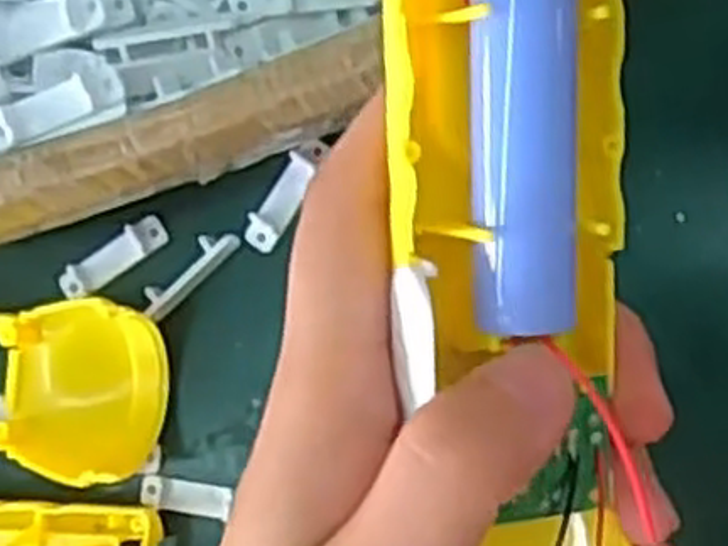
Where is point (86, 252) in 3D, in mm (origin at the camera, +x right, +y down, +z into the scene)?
(-84, -6, 374)

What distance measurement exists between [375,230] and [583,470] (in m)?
0.06

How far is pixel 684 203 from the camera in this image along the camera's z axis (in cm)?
32.7

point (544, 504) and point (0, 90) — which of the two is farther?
point (0, 90)

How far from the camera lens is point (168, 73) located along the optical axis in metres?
0.31

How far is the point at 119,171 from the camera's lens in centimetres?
29.3

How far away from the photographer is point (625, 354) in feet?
0.69

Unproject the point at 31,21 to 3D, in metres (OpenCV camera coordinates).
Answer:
(-0.084, -0.064, 0.315)

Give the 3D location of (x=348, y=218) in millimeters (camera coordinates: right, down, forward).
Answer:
(-2, -9, 204)

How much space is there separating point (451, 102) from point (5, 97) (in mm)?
148

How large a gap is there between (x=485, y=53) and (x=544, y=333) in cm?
4.8

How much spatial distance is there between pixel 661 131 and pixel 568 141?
5.56 inches

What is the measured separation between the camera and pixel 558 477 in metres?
0.21

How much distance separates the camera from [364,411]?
0.20 m

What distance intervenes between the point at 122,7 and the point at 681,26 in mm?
150

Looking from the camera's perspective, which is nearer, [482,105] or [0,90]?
[482,105]

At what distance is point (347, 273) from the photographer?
20.3 cm

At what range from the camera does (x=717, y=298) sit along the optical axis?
32.6 centimetres

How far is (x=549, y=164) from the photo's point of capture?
195mm

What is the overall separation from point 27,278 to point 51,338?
0.02 m
